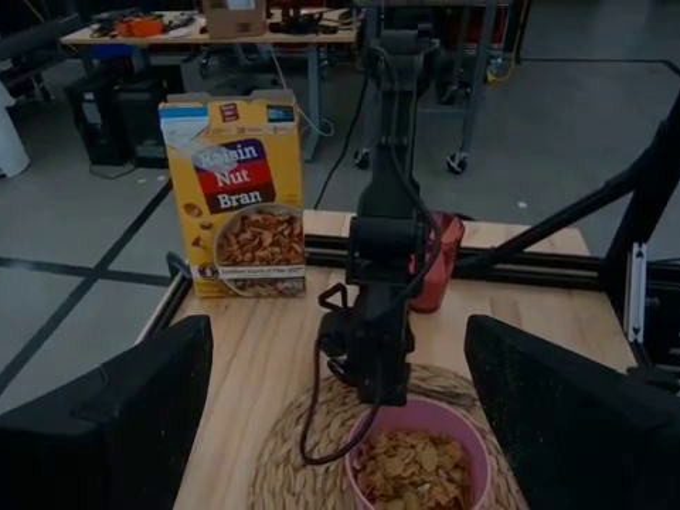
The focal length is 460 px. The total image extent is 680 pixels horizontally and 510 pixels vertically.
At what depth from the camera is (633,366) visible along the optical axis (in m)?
0.698

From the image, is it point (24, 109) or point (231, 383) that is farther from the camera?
point (24, 109)

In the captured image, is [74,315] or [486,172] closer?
[74,315]

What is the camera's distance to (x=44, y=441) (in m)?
0.045

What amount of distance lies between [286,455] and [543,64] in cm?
507.4

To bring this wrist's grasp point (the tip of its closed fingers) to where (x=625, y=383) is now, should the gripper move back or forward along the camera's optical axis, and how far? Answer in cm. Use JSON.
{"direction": "back", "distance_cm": 3.5}

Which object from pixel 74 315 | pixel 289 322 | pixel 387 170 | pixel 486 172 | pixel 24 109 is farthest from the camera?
pixel 24 109

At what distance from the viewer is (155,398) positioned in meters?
0.070

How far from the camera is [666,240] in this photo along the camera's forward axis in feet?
7.932

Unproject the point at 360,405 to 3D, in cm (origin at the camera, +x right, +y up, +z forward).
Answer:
(2.7, -20.7, 62.9)

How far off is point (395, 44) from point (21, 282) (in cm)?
240.0

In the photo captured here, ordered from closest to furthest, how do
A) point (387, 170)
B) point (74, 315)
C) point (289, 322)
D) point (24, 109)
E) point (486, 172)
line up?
point (387, 170) → point (289, 322) → point (74, 315) → point (486, 172) → point (24, 109)

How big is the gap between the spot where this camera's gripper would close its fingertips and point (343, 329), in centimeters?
45.3

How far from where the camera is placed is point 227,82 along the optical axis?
3795 millimetres

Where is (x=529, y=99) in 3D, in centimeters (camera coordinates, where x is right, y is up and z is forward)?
(156.7, 129.2, 392.8)

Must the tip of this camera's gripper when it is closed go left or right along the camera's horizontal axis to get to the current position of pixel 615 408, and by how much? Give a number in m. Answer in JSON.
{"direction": "right", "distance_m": 0.037}

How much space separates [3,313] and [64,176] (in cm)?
140.3

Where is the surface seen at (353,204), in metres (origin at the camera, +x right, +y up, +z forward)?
(0.074, 0.296, 2.723)

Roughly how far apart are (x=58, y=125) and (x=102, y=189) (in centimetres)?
138.8

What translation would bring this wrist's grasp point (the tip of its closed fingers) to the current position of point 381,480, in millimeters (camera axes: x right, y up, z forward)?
(42, -225, 386)

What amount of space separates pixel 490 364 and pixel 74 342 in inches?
85.75

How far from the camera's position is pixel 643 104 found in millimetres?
3784

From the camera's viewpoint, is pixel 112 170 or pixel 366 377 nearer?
pixel 366 377

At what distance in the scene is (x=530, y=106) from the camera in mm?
3785

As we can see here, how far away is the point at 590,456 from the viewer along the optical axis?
71 mm

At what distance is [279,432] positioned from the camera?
59.4cm

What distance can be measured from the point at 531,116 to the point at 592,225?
1508mm
